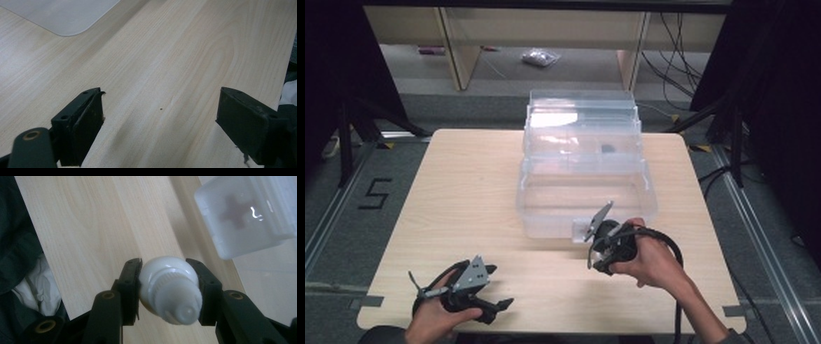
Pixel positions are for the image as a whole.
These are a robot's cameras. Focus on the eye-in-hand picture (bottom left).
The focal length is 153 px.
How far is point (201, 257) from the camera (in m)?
0.19
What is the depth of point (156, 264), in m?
0.09
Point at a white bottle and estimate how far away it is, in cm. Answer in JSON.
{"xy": [169, 290], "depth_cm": 6.6}
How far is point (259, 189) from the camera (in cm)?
10.4
